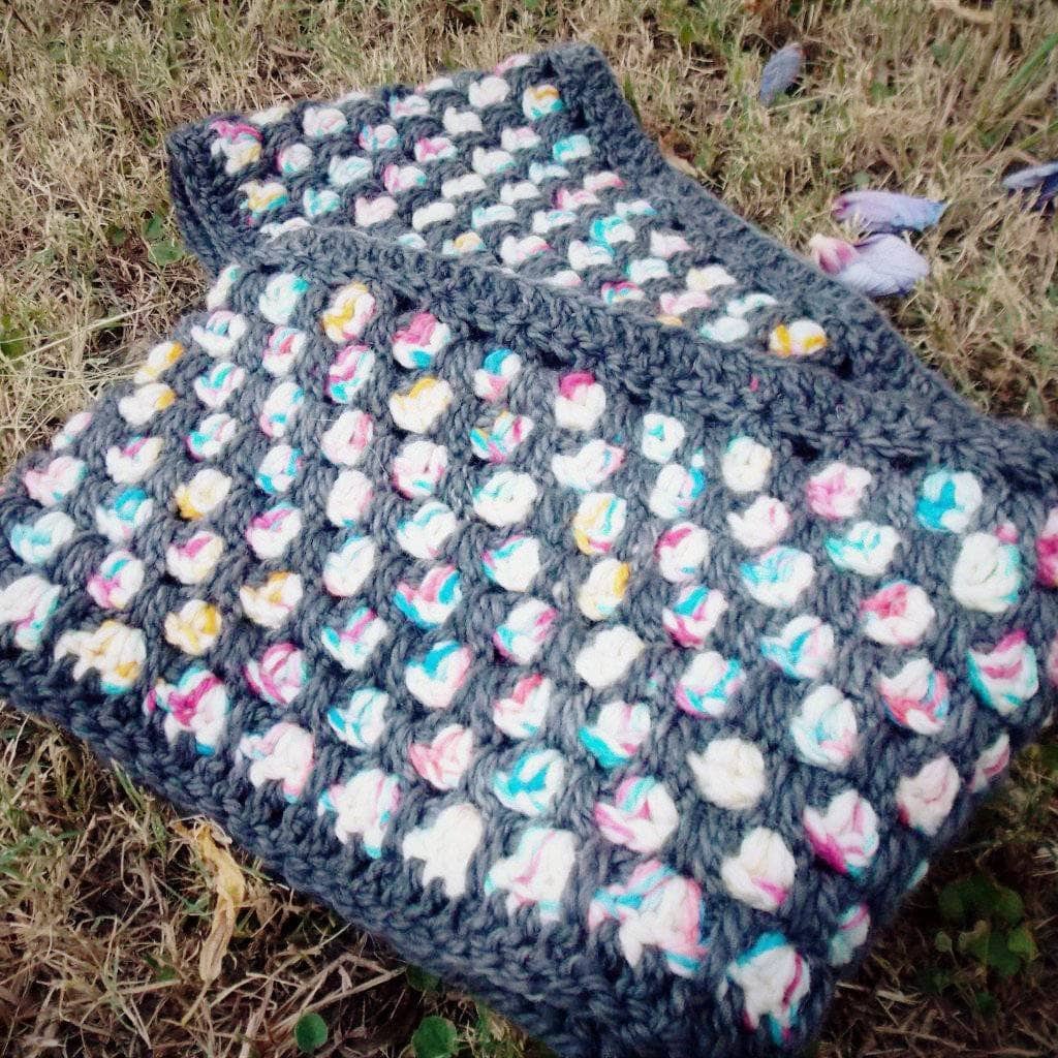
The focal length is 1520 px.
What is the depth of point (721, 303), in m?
0.518
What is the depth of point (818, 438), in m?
0.467
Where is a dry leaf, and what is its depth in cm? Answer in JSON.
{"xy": [225, 899], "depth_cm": 49.1}
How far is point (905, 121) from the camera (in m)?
0.612
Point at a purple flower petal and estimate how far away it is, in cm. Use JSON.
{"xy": [888, 211], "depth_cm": 59.5}
